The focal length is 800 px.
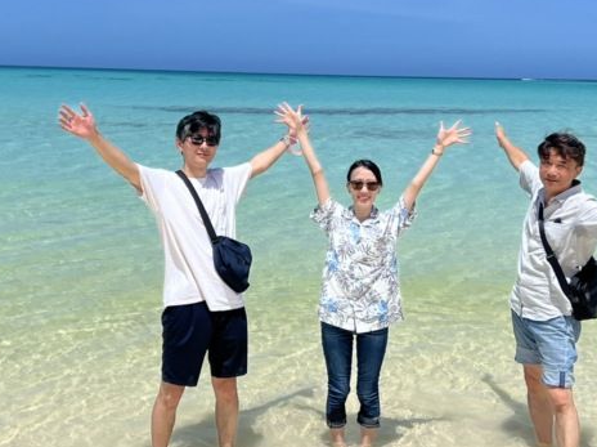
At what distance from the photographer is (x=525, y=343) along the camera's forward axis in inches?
182

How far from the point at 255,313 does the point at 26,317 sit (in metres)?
2.10

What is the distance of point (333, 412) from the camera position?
4.90 m

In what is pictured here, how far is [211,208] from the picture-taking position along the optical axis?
4.39 metres

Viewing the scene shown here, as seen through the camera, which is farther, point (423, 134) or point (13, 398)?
point (423, 134)

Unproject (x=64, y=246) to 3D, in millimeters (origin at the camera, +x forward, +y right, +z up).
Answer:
(9800, -2844, -278)

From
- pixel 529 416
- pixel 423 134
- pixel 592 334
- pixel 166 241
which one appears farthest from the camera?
pixel 423 134

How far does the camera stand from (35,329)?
714 cm

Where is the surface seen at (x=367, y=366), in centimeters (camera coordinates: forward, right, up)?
(473, 40, -83)

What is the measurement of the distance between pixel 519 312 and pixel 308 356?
2542 millimetres

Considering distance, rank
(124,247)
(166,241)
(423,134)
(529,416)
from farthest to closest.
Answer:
(423,134) → (124,247) → (529,416) → (166,241)

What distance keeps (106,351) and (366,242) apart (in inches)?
121

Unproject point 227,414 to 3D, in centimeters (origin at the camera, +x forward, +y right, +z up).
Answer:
(488, -43, -114)

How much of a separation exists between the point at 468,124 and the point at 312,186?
71.8ft

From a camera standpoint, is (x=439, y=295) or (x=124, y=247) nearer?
(x=439, y=295)

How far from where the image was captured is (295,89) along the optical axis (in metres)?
77.5

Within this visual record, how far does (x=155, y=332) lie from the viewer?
720cm

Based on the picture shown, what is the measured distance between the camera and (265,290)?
837 cm

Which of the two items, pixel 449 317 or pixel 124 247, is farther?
pixel 124 247

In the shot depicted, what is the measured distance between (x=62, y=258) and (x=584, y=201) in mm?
6711

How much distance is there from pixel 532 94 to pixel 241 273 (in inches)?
2989

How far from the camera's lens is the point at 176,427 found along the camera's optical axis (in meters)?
5.58

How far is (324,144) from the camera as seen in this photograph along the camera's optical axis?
2378cm
